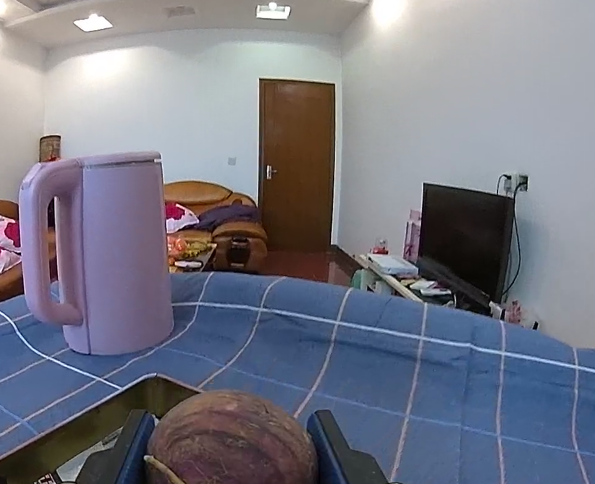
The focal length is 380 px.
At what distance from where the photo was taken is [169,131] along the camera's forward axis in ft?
13.143

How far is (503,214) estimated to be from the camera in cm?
140.1

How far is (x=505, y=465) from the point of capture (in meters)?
0.225

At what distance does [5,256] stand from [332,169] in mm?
3486

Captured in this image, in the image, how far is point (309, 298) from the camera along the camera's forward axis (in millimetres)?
414

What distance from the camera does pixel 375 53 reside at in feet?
10.349

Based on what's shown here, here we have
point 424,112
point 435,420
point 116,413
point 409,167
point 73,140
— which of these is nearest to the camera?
point 116,413

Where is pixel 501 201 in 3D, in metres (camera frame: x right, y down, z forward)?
(0.849, -0.205, 1.416)

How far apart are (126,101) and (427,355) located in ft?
14.555

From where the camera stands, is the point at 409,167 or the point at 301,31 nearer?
the point at 409,167

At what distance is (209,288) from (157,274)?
0.086 metres

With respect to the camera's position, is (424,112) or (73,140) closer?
(424,112)

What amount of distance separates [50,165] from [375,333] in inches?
13.73

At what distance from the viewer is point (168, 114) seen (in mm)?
3978

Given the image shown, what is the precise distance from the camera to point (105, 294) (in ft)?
1.136

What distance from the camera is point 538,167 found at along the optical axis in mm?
1357

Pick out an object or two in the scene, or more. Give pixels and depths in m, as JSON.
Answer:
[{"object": "larger fruit", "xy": [230, 476], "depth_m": 0.073}]

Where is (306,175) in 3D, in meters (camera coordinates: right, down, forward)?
(0.121, -0.768, 4.377)
